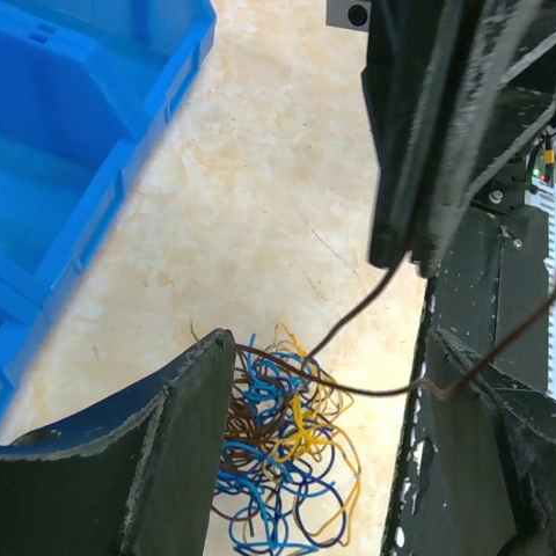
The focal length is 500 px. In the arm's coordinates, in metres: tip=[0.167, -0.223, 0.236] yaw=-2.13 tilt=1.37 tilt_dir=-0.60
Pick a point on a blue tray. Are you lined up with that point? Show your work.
Blue tray: pixel (5, 99)
Going straight down, the gripper lands at: (329, 342)
Gap right in the picture ≈ -0.208 m
Gap up in the picture ≈ 0.229 m
Picture right, in the arm's axes = (cos(yaw), sin(yaw)) = (cos(-2.13), sin(-2.13)) = (-0.531, -0.848)
Picture up, in the arm's axes = (-sin(yaw), cos(yaw)) = (0.848, -0.531)
Move = gap right × picture right + gap up × picture up = -0.208 × (-0.531, -0.848) + 0.229 × (0.848, -0.531) = (0.305, 0.055) m
New position = tip + move = (0.167, -0.223) + (0.305, 0.055) = (0.472, -0.168) m
Length of the move = √(0.305² + 0.055²) = 0.310 m
Lined up (within 0.02 m)? 0.310 ≥ 0.02, so no
